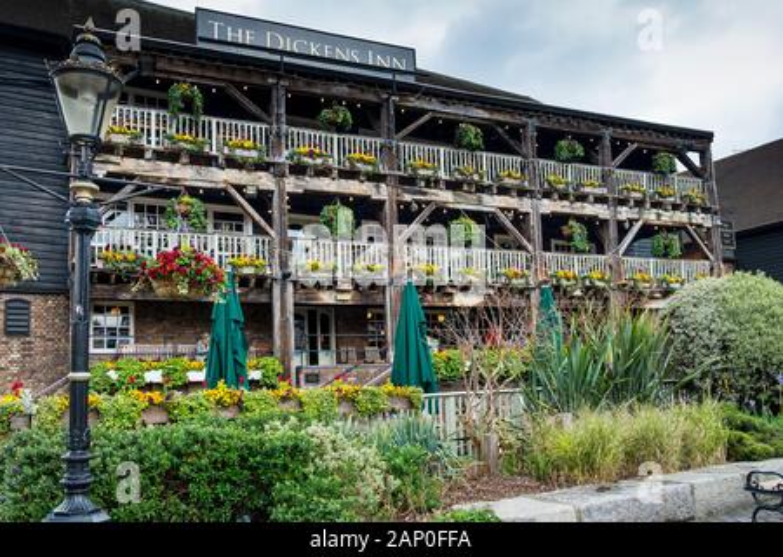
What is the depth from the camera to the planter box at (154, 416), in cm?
860.9
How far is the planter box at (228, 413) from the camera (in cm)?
885.9
